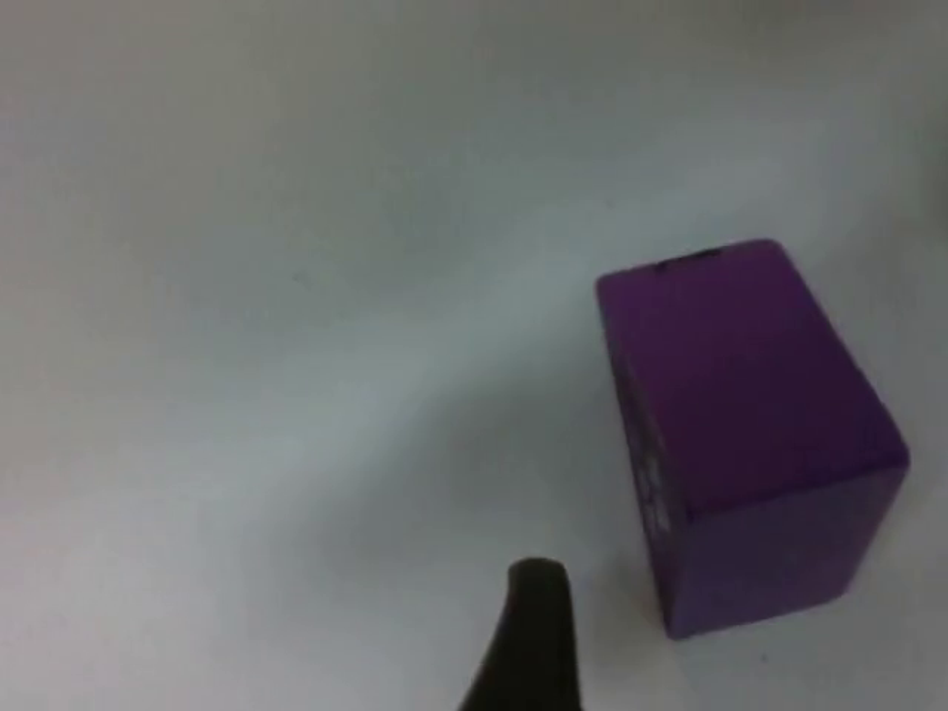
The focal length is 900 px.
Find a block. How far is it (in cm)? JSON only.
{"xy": [741, 430], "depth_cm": 12.1}
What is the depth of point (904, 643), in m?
0.156
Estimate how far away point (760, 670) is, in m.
0.153
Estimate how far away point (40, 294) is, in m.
0.136
